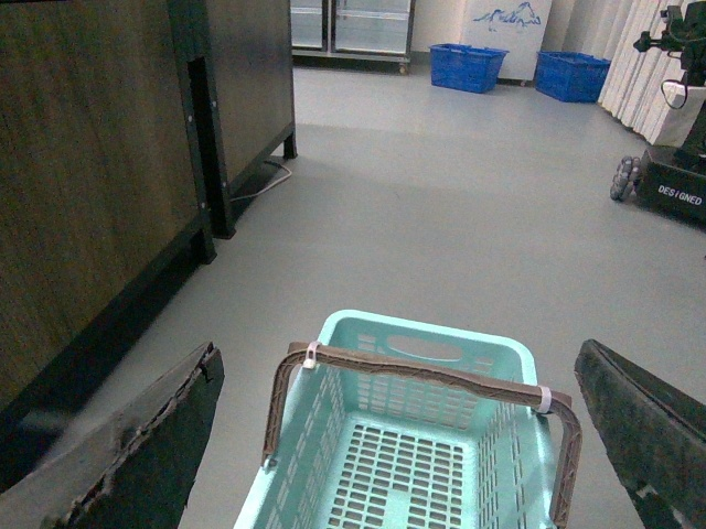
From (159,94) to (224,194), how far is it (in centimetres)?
31.1

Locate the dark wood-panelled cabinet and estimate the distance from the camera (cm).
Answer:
[88,165], 66.1 cm

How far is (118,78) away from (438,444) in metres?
0.778

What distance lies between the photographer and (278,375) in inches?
16.96

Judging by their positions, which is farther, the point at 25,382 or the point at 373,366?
the point at 25,382

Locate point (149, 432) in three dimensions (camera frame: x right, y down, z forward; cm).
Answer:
(-3.4, 2.7, 7.2)

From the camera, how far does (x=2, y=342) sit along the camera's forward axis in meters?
0.542

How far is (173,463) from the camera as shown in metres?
0.080

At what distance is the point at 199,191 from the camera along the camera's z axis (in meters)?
1.011

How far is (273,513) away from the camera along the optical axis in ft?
1.417

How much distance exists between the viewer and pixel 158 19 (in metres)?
0.797

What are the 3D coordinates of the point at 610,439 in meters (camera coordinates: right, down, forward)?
(0.054, 0.035, 0.091)

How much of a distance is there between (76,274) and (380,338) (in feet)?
1.521

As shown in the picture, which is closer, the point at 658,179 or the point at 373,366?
the point at 373,366

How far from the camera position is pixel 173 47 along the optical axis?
2.803 feet

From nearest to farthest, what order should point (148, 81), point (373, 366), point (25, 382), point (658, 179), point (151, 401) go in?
point (151, 401)
point (373, 366)
point (25, 382)
point (148, 81)
point (658, 179)

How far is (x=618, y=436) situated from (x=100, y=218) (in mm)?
769

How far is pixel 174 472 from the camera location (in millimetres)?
80
